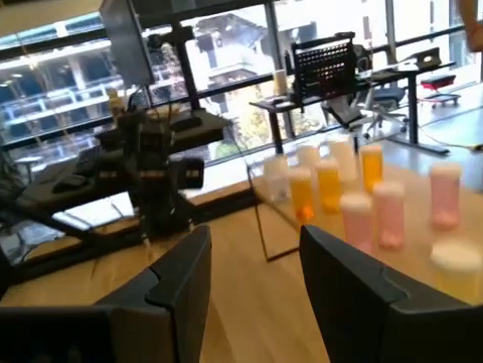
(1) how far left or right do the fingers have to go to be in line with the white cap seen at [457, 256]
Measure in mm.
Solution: 129 mm to the right or so.
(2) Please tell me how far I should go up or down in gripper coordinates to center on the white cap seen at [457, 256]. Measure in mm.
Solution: Move 57 mm down.
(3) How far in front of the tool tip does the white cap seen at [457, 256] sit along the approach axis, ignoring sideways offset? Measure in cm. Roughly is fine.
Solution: Close to 7 cm.
